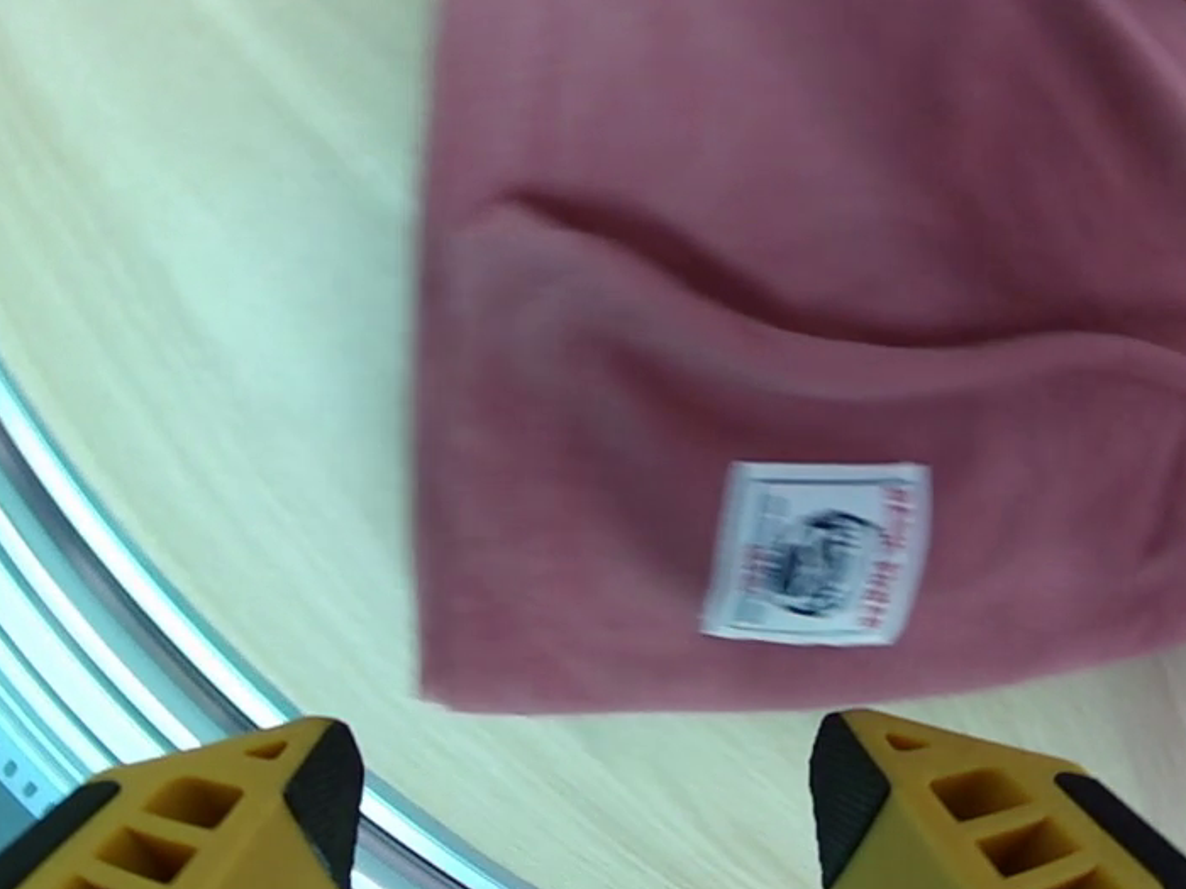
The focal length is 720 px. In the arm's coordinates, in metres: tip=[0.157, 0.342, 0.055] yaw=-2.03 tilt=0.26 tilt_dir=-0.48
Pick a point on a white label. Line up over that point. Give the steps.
White label: at (819, 556)
Where the gripper would land: (585, 597)
Error right in the image ≈ 0.046 m
Error up in the image ≈ 0.008 m
Image right, in the arm's axes = (cos(yaw), sin(yaw)) = (cos(-2.03), sin(-2.03)) = (-0.443, -0.896)
Image up, in the arm's axes = (-sin(yaw), cos(yaw)) = (0.896, -0.443)
Move = error right · image right + error up · image up = 0.046 · (-0.443, -0.896) + 0.008 · (0.896, -0.443) = (-0.013, -0.045) m
New position = tip + move = (0.157, 0.342) + (-0.013, -0.045) = (0.144, 0.297) m
Length of the move = √((-0.013)² + (-0.045)²) = 0.047 m
Lined up to begin with (within 0.02 m)? 0.047 ≥ 0.02, so no
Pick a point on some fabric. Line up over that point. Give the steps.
Fabric: at (834, 166)
Where the gripper would land: (585, 597)
Error right in the image ≈ 0.045 m
Error up in the image ≈ 0.083 m
Image right, in the arm's axes = (cos(yaw), sin(yaw)) = (cos(-2.03), sin(-2.03)) = (-0.443, -0.896)
Image up, in the arm's axes = (-sin(yaw), cos(yaw)) = (0.896, -0.443)
Move = error right · image right + error up · image up = 0.045 · (-0.443, -0.896) + 0.083 · (0.896, -0.443) = (0.054, -0.077) m
New position = tip + move = (0.157, 0.342) + (0.054, -0.077) = (0.211, 0.265) m
Length of the move = √(0.054² + (-0.077)²) = 0.094 m
Lined up to begin with (within 0.02 m)? 0.094 ≥ 0.02, so no
